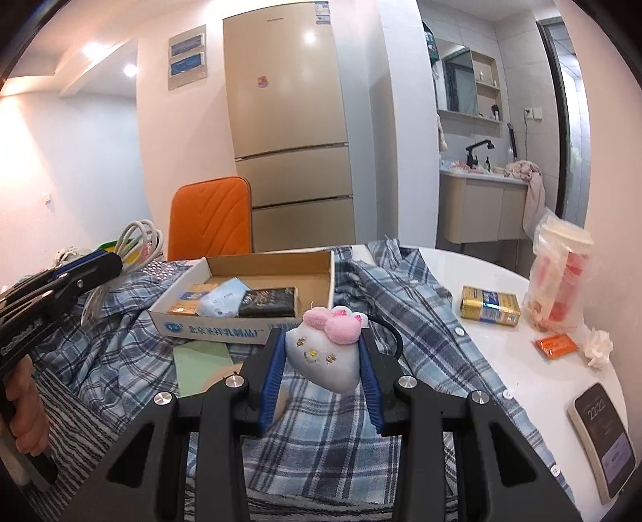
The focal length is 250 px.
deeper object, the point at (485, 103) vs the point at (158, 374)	point at (485, 103)
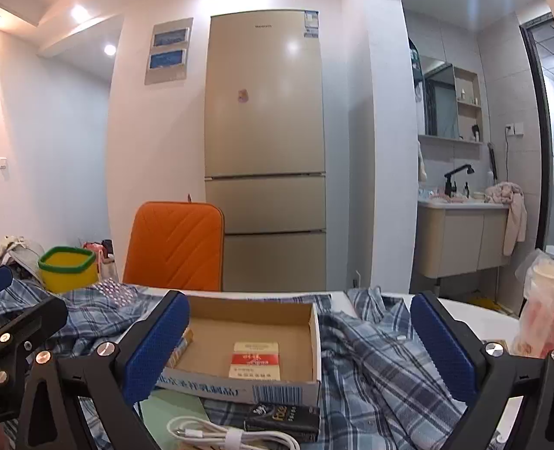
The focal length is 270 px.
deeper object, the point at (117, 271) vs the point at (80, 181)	point at (80, 181)
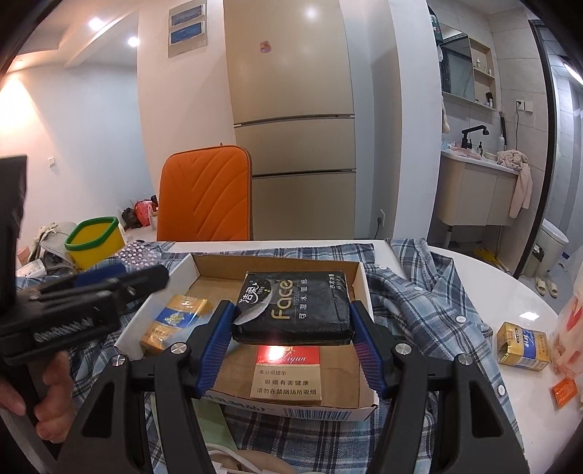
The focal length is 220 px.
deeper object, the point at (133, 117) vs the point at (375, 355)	point at (133, 117)
